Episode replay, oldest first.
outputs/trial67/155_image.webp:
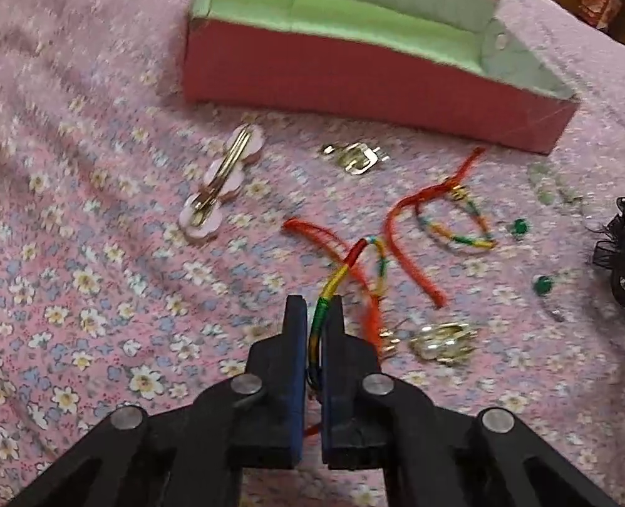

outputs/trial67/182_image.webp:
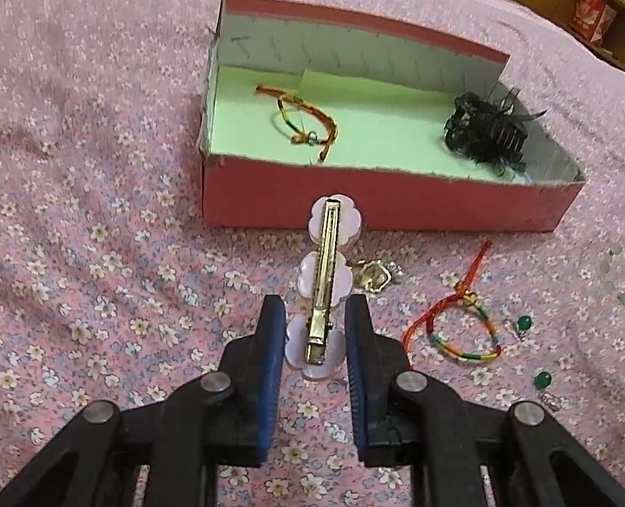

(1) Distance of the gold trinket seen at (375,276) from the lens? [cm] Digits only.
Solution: 21.5
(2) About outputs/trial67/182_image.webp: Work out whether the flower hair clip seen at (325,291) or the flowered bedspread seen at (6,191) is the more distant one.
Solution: flowered bedspread
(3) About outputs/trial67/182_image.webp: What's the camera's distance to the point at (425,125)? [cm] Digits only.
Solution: 32.3
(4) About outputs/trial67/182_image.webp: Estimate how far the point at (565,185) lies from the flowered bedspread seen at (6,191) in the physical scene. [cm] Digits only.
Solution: 37.4
